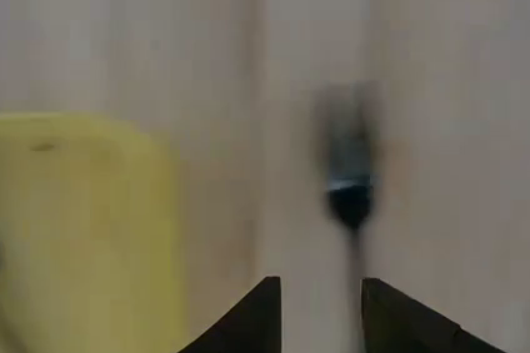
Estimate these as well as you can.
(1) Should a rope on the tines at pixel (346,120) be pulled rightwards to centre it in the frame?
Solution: no
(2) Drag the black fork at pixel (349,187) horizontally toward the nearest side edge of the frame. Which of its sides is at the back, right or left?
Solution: left
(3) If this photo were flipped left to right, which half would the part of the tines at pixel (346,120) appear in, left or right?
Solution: left
